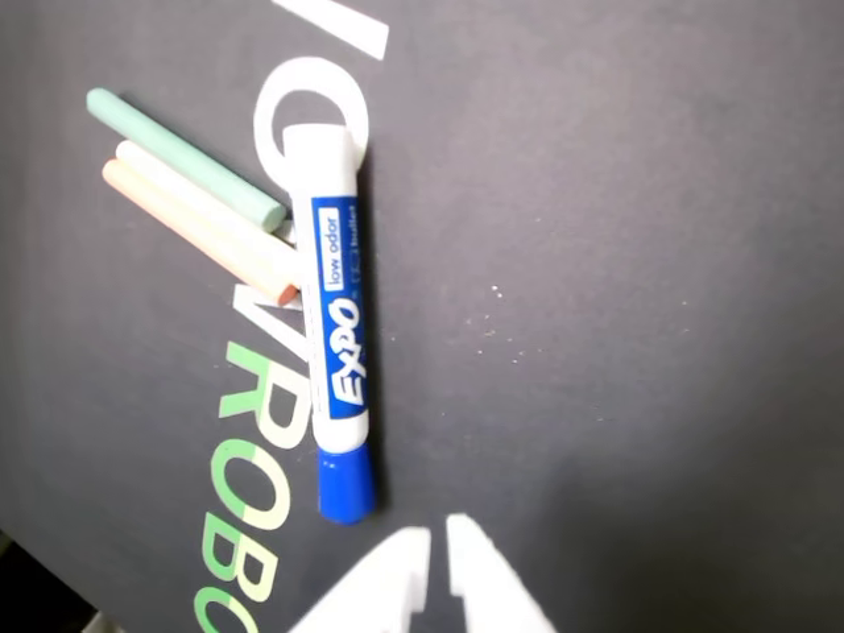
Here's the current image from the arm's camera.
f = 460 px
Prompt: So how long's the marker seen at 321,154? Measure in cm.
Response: 11.6

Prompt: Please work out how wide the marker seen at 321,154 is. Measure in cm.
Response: 1.5

